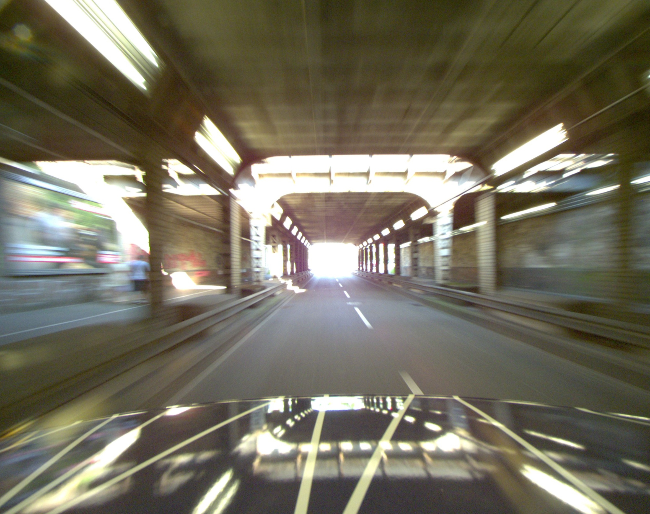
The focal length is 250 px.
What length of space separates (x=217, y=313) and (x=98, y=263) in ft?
25.6

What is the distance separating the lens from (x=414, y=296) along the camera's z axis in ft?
37.6

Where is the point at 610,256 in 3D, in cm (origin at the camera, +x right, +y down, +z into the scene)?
(473, -1, 414)

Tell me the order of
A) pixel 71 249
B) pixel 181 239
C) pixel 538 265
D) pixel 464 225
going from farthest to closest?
pixel 464 225 → pixel 181 239 → pixel 538 265 → pixel 71 249

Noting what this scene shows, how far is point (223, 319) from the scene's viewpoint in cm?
558

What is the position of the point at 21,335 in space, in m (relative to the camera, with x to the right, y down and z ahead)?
(-6.72, 1.74, 5.54)

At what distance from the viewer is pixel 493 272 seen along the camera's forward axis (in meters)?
7.18

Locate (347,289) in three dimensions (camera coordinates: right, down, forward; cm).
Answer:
(141, 207, 1589)

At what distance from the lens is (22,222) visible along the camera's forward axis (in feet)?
24.5

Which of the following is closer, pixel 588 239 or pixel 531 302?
pixel 531 302

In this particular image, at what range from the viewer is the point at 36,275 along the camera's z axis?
25.2 ft

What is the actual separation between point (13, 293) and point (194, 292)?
23.0 ft

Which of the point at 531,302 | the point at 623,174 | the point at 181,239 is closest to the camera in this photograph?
the point at 623,174

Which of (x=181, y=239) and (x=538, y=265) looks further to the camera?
(x=181, y=239)

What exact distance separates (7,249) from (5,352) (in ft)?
14.4

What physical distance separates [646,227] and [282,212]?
12133mm

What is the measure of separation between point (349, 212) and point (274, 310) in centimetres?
831

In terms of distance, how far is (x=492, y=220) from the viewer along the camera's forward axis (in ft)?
23.5

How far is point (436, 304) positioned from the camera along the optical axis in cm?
906

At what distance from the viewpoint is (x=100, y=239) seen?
9.92 m

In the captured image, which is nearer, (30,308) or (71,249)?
(30,308)

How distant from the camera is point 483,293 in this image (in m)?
7.95

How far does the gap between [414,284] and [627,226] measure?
8.78 m
